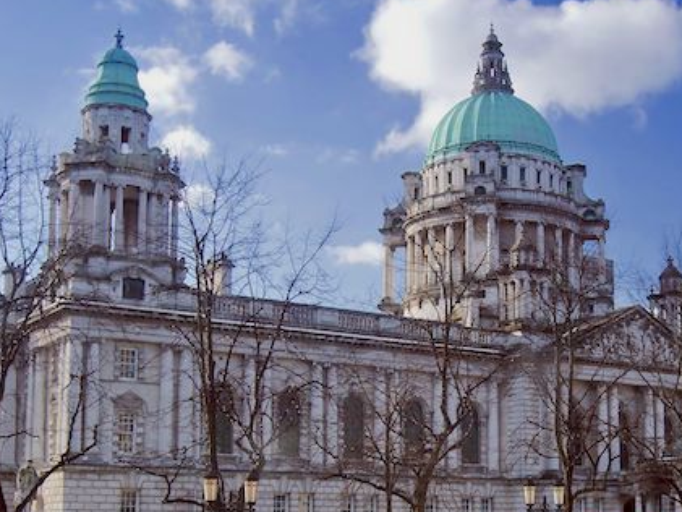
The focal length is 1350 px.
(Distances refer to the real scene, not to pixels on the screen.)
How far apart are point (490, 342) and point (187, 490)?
71.1 feet

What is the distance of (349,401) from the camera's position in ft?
241

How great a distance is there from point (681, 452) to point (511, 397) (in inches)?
400

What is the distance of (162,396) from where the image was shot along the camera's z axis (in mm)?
66402

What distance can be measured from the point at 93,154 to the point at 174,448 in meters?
15.4

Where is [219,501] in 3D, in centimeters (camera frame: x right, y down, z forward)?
(-301, 608, 3342)

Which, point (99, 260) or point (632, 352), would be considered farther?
point (632, 352)

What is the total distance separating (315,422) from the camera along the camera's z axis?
69506 mm

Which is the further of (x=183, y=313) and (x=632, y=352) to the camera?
(x=632, y=352)

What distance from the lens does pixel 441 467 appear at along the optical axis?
73.1 meters

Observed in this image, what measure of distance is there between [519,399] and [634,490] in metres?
8.87

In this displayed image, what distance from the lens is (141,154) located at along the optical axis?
70.0 metres

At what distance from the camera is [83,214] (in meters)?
68.6

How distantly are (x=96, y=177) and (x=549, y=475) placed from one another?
98.4 feet

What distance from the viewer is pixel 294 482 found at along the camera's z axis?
69.9 m

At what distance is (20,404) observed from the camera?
2741 inches

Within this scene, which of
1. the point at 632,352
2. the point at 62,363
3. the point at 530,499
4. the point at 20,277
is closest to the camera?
the point at 20,277

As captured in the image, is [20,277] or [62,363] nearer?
[20,277]

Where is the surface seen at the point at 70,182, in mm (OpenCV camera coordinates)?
(-13656, -3715, 68623)

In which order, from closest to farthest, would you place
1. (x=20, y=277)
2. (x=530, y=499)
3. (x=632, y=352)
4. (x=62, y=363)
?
1. (x=20, y=277)
2. (x=530, y=499)
3. (x=62, y=363)
4. (x=632, y=352)

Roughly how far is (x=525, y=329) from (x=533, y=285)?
271 cm

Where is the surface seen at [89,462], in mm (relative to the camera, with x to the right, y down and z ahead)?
(-11713, 9641, 63098)

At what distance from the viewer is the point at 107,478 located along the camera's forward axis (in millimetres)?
63719
